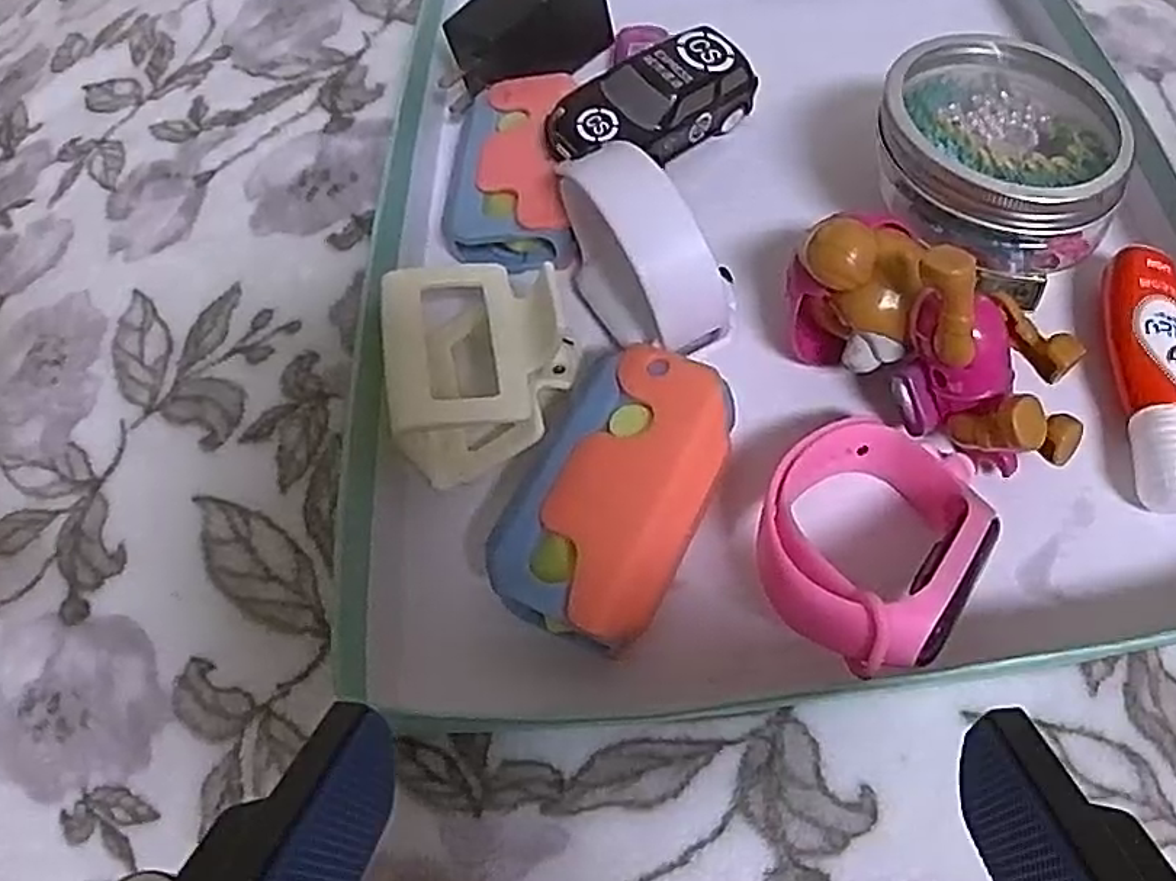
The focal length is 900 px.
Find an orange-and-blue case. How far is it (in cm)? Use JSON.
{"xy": [611, 502], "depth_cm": 19.5}
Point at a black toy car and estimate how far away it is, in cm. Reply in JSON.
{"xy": [655, 109], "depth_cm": 23.9}
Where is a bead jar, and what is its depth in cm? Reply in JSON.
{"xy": [999, 148], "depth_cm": 20.4}
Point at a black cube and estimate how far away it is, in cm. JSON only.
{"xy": [532, 16], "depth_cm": 26.2}
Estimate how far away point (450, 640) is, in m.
0.206
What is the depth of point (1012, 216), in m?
0.199
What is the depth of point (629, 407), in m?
0.207
